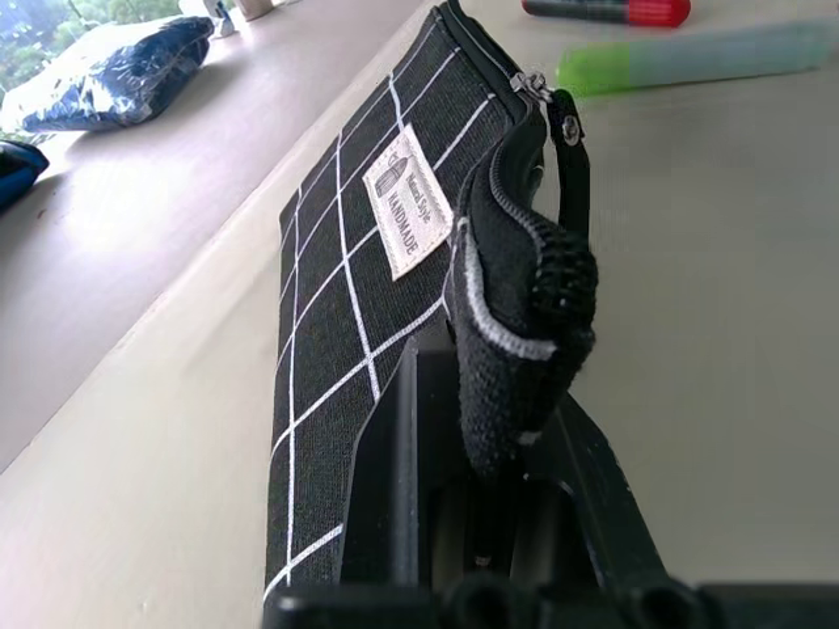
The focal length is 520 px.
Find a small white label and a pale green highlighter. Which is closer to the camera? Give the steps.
Small white label: pixel (409, 199), depth ≈ 15.8 cm
Pale green highlighter: pixel (695, 59), depth ≈ 22.6 cm
Depths: 15.8 < 22.6
Answer: small white label
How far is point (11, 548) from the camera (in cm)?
17.1
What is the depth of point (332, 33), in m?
0.473
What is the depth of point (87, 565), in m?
0.157
